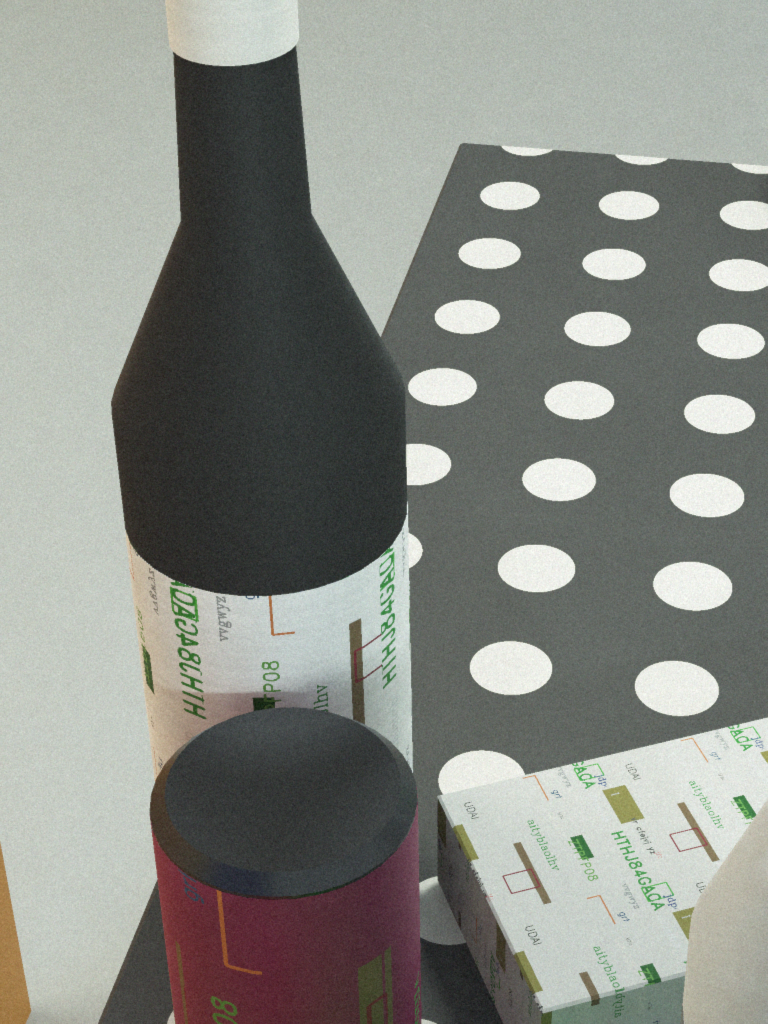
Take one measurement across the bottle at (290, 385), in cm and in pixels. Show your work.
Real size ~ 7.4 cm
Opposite edges: (113, 392), (402, 382)
Size in pixels = sqrt((402 - 113)**2 + (392 - 382)**2) = 289 px
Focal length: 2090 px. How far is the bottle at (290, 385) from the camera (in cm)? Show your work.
Depth = focal length * real size / size in pixels = 2090 * 7.4 / 289 = 53.5 cm
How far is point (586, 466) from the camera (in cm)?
83.4
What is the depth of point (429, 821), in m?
0.675
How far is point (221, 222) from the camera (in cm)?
49.3
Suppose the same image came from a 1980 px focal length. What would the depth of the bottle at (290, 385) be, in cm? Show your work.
Depth = focal length * real size / size in pixels = 1980 * 7.4 / 289 = 50.7 cm
